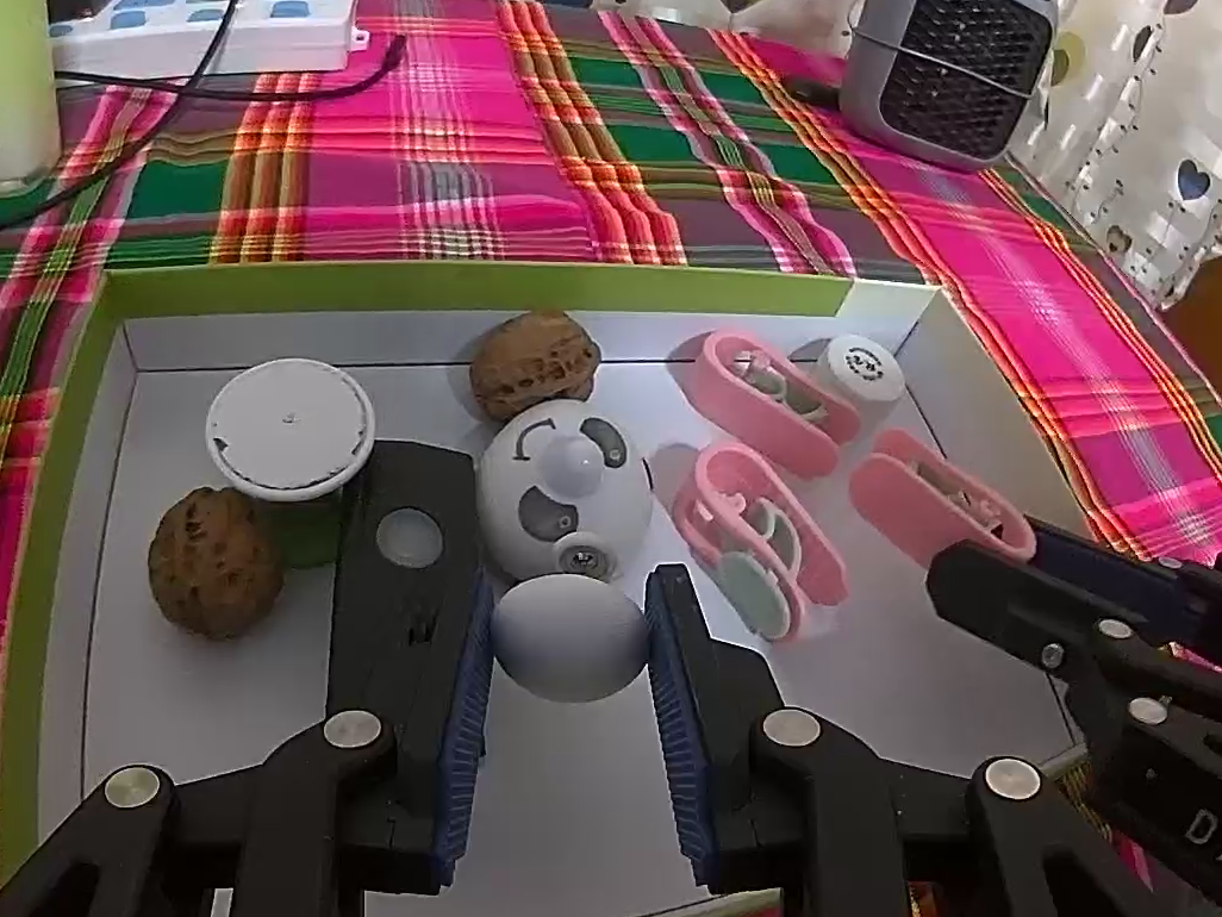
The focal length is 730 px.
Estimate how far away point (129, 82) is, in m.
0.247
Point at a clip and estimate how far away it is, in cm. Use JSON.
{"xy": [748, 530], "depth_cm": 15.7}
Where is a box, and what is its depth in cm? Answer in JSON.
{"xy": [569, 864], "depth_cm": 11.9}
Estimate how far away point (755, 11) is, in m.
0.472
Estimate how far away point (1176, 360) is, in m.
0.307
